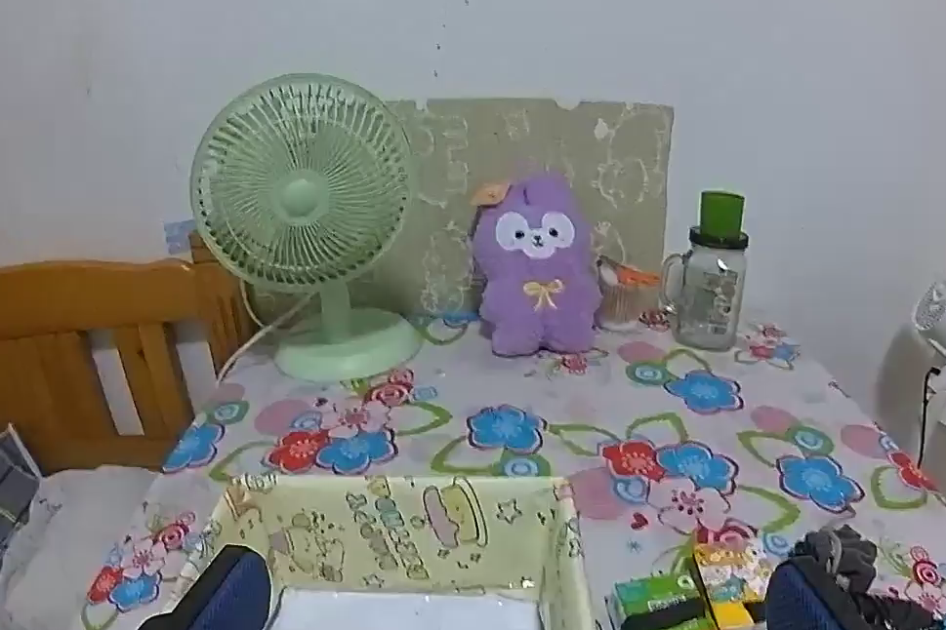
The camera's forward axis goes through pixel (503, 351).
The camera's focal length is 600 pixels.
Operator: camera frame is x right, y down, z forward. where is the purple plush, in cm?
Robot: [2.3, -16.0, 68.6]
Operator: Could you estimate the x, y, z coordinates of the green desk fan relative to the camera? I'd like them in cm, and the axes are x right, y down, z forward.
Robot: [-18.9, -18.5, 50.0]
